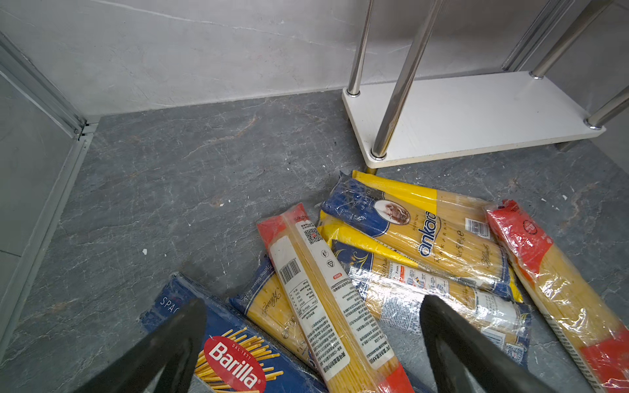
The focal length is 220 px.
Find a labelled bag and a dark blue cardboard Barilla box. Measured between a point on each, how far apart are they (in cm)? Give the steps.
Labelled bag: pixel (323, 299), depth ~ 26.7 cm
Dark blue cardboard Barilla box: pixel (235, 367), depth ~ 24.4 cm
Difference across the image ~ 11.6 cm
Depth difference = 26.7 - 24.4 = 2.3 cm
Straight-line distance = sqrt(difference across the image**2 + depth difference**2) = sqrt(11.6**2 + 2.3**2) = 11.8 cm
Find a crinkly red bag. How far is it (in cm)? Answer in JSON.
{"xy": [551, 278], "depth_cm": 30.5}
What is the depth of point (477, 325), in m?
0.284
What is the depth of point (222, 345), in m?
0.255
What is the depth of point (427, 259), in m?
0.309
